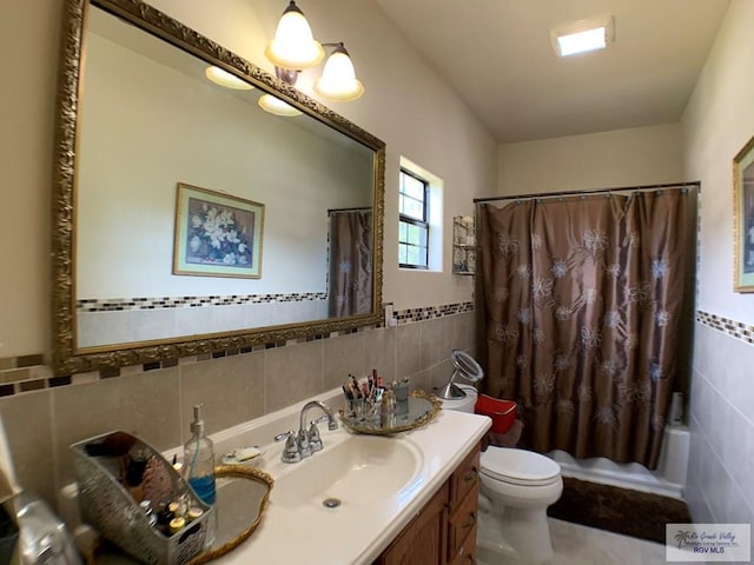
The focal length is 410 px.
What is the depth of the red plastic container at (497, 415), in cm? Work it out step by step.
Edge pixels: (474, 412), (517, 412)
Physical span ~ 25.6 cm
Span in pixels = 517 - 474 = 43 px
Depth = focal length * physical span / span in pixels = 410 * 25.6 / 43 = 244.1 cm
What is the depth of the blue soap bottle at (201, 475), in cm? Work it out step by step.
Edge pixels: (198, 404), (204, 546)
Physical span ~ 30.8 cm
Span in pixels = sqrt((204 - 198)**2 + (546 - 404)**2) = 142 px
Depth = focal length * physical span / span in pixels = 410 * 30.8 / 142 = 88.9 cm
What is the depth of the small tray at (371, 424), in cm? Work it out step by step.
Edge pixels: (348, 431), (440, 402)
Physical span ~ 33.6 cm
Span in pixels = sqrt((440 - 348)**2 + (431 - 402)**2) = 96 px
Depth = focal length * physical span / span in pixels = 410 * 33.6 / 96 = 143.5 cm
